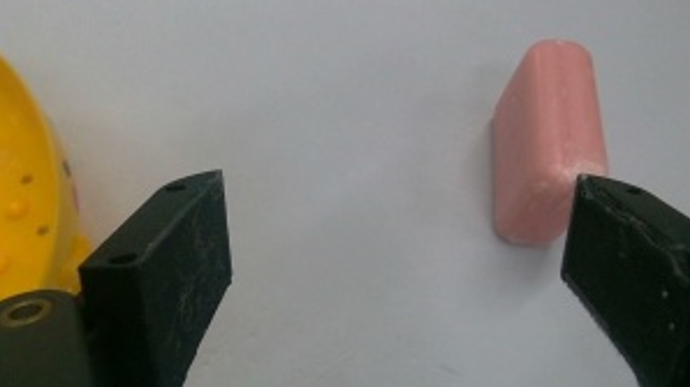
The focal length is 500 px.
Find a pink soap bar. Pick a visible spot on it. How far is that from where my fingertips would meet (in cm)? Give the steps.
Where the fingertips would meet: pixel (388, 196), depth ≈ 10.8 cm
Pink soap bar: pixel (547, 137), depth ≈ 19.0 cm
Forward = object depth - fingertip depth = 19.0 - 10.8 = 8.2 cm
Right of the fingertips ≈ 6.4 cm
Down from the fingertips ≈ -2.6 cm
Straight-line distance = sqrt(forward^2 + right^2 + down^2) = sqrt(8.2^2 + 6.4^2 + (-2.6)^2) = 10.7 cm
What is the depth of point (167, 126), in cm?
23.3
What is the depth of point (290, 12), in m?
0.276
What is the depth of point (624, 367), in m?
0.207
